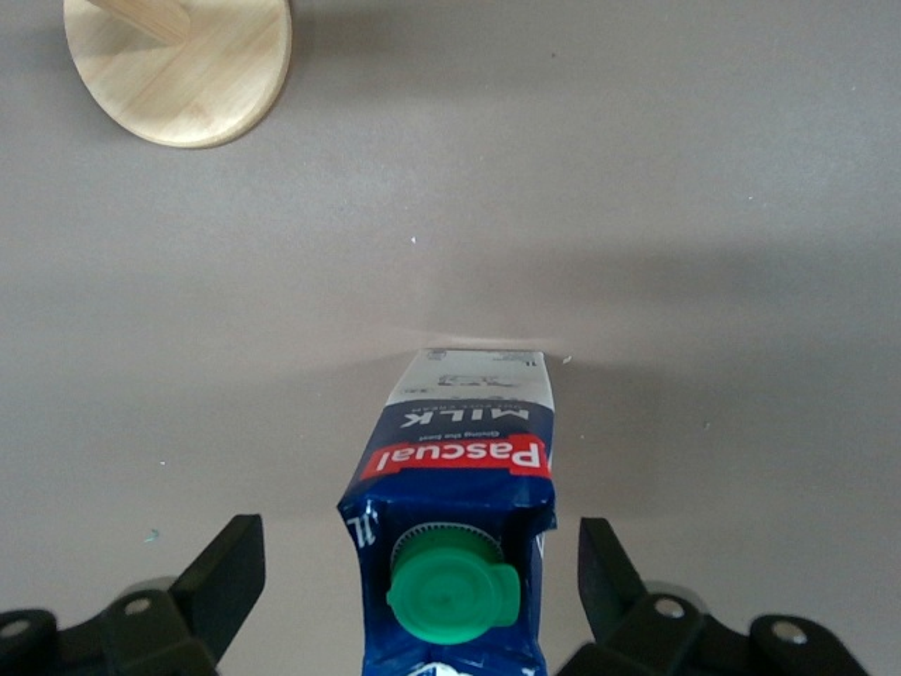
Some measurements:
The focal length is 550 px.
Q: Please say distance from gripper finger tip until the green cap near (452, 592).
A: approximately 2.4 centimeters
